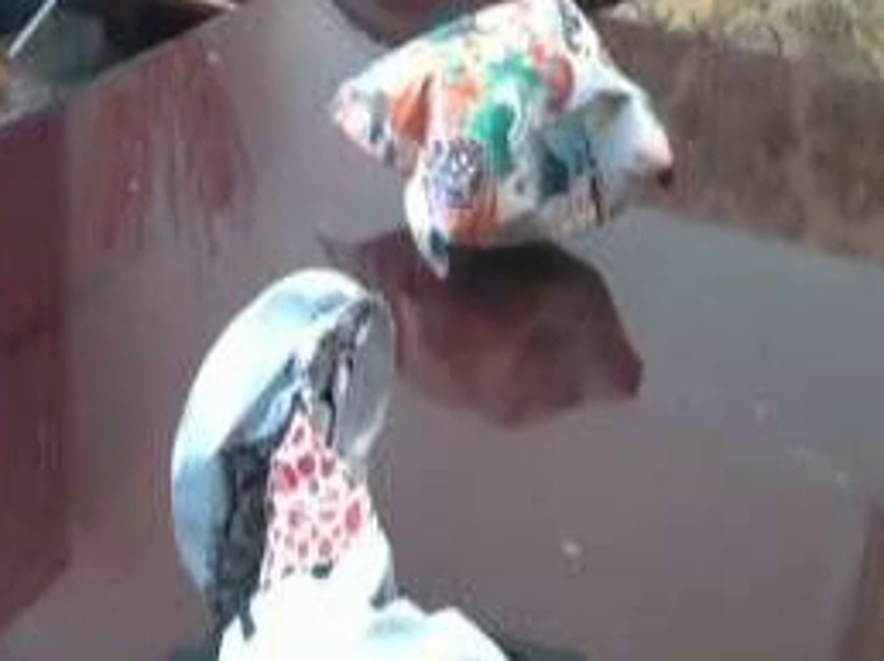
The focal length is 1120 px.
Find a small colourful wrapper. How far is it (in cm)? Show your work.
Location: (508, 118)
Edge pixels: (404, 196), (613, 66)
Apparent span = √((613 - 404)² + (196 - 66)²) = 246 px
True span ≈ 7.8 cm
Distance = focal length · true span / apparent span = 1120 · 7.8 / 246 = 35.5 cm
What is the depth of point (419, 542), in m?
0.26
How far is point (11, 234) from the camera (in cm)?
37.3
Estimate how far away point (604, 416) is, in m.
0.31
